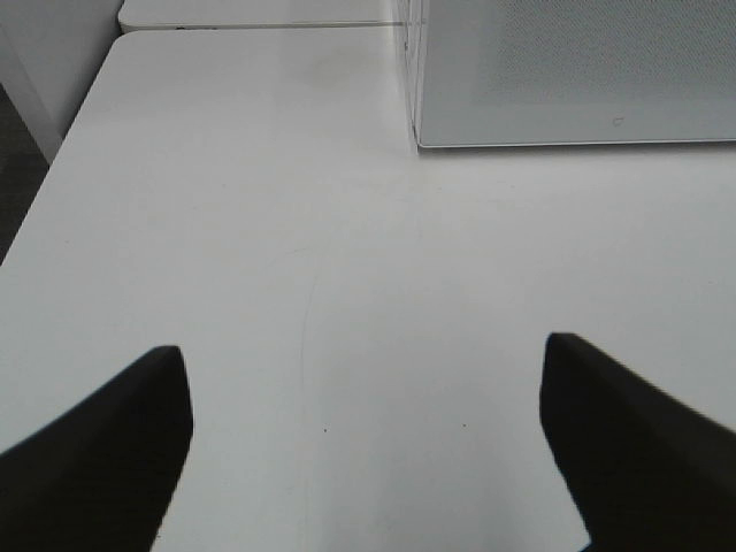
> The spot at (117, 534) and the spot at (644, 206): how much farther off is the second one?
Just about 0.395m.
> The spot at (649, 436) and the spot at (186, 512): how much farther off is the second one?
Just about 0.251m.
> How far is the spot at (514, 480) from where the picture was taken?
It's 0.343m away.
